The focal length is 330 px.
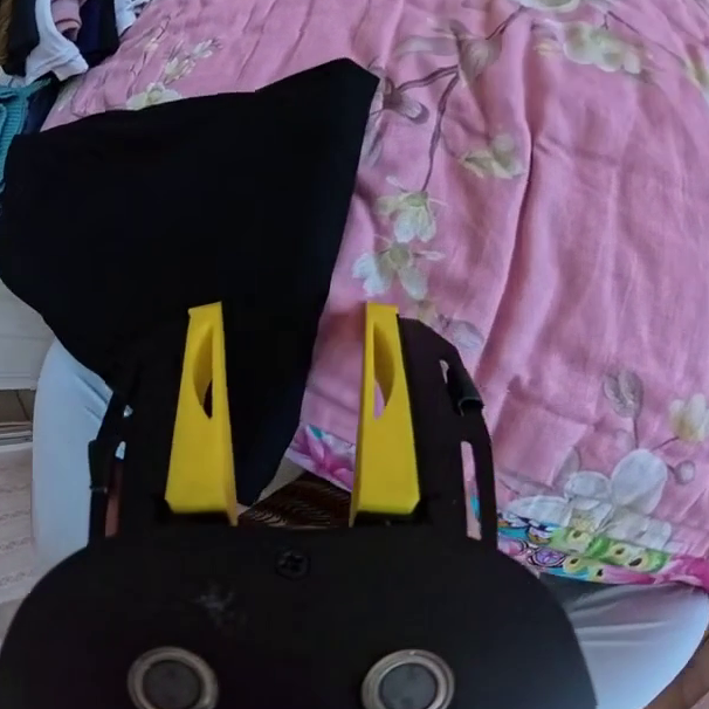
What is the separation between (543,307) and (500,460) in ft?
0.284

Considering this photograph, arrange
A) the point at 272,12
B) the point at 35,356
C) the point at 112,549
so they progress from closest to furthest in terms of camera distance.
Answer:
the point at 112,549
the point at 272,12
the point at 35,356

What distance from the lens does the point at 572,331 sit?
0.158m

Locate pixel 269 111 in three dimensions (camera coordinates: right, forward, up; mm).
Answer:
(-51, 174, 161)

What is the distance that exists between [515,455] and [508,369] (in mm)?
50

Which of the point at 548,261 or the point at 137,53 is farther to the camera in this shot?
the point at 137,53

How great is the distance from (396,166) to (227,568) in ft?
0.693

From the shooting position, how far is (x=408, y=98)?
179 mm

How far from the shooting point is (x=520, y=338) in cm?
16.6

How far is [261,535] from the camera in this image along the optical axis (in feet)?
0.169

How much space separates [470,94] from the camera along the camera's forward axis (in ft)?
0.547

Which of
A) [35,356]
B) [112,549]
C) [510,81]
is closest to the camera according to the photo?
[112,549]

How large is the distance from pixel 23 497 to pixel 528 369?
1667 millimetres

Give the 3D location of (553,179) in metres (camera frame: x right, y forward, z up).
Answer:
(0.123, 0.159, 0.096)

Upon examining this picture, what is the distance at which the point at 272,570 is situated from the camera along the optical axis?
0.047 meters

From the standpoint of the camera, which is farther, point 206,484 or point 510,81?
point 510,81

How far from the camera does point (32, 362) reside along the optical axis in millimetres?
1002

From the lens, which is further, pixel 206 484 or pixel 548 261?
pixel 548 261

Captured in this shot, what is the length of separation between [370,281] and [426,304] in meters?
0.035

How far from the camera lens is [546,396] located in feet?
0.538

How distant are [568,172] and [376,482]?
0.659 ft

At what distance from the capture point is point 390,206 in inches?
7.26

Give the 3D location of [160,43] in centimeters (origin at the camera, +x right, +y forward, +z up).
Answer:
(-22.7, 23.7, 38.7)
